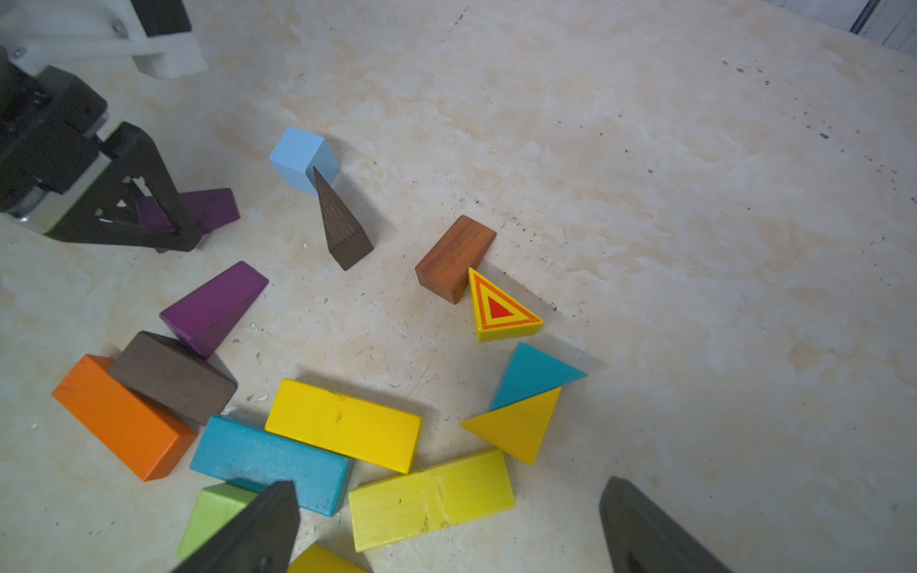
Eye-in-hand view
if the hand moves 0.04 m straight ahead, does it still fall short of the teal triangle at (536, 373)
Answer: Yes.
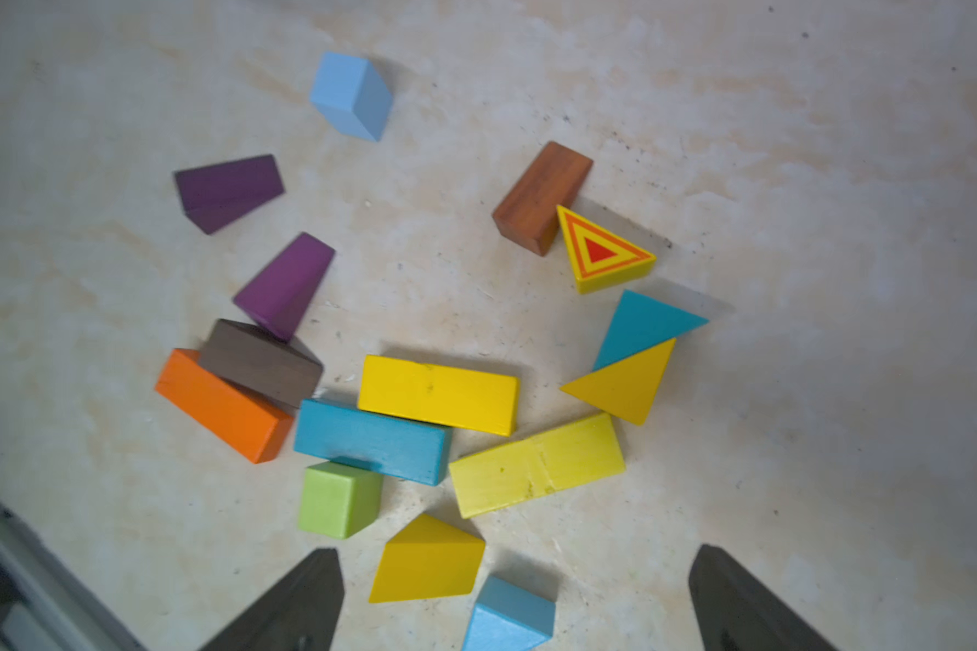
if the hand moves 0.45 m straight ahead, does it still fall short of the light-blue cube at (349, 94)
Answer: No.
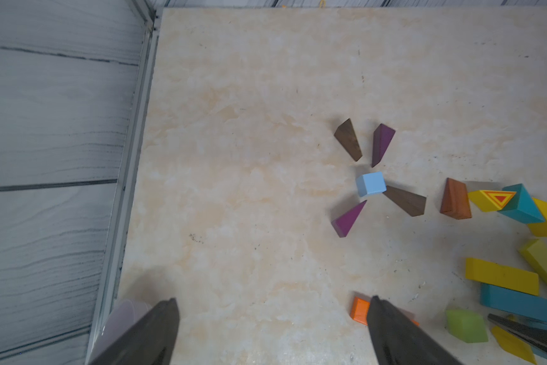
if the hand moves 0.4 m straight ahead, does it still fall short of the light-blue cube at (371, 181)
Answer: No.
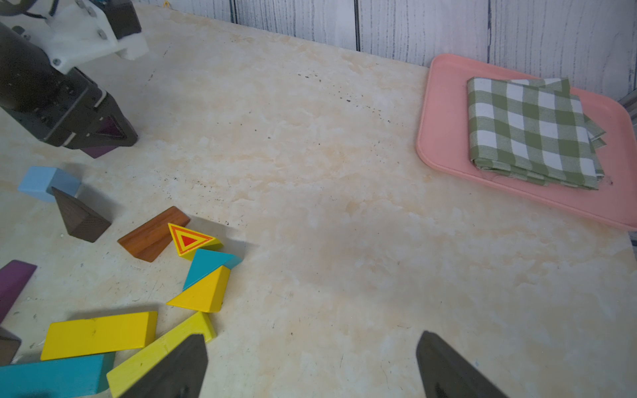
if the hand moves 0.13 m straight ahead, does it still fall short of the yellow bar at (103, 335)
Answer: No.
